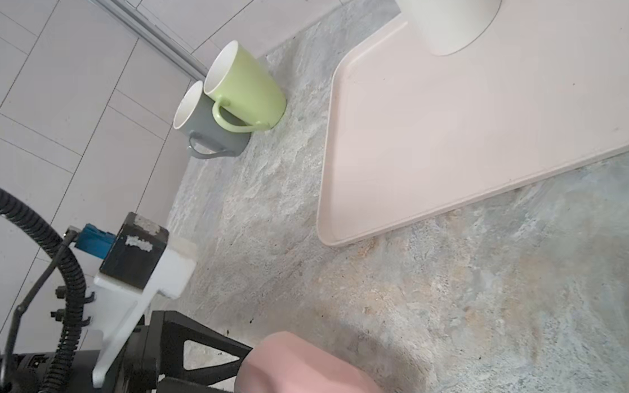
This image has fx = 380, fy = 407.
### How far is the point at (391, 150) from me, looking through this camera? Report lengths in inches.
about 15.8 inches

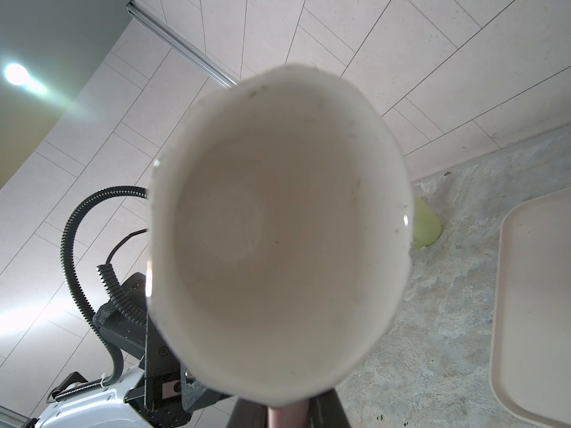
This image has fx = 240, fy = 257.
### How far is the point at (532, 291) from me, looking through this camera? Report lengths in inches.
about 11.6 inches

